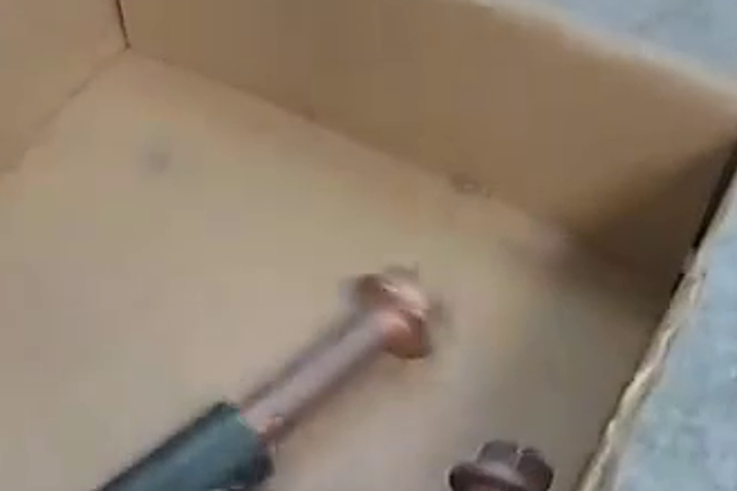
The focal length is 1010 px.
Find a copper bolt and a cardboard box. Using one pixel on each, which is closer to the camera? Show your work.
Copper bolt: pixel (390, 315), depth ≈ 21.0 cm
Cardboard box: pixel (66, 200), depth ≈ 23.3 cm
Depths: 21.0 < 23.3
Answer: copper bolt
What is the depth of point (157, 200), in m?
0.234
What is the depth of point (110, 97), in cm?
25.1
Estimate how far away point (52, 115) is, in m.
0.240
